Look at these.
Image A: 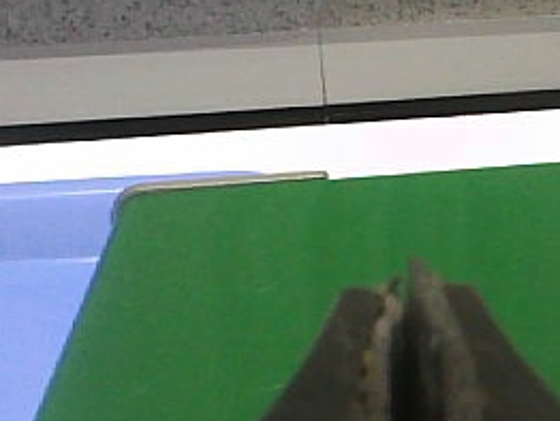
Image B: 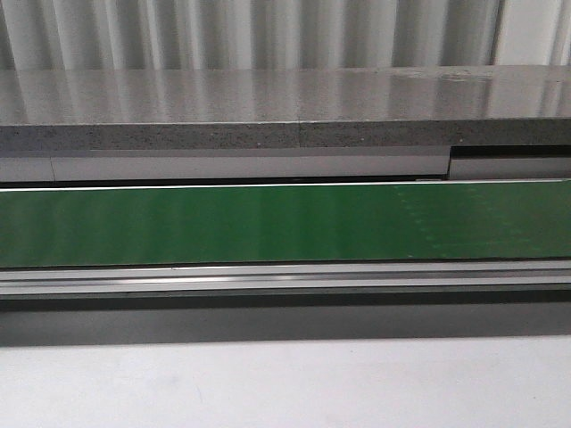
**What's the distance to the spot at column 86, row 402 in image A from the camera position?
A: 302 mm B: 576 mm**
A

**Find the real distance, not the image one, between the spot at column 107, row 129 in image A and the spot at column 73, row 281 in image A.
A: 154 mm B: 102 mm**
A

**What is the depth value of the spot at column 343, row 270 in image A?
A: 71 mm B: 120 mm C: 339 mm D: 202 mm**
C

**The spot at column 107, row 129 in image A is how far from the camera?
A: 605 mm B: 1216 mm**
A

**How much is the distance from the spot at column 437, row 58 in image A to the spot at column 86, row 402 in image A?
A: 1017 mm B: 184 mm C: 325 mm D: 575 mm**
C

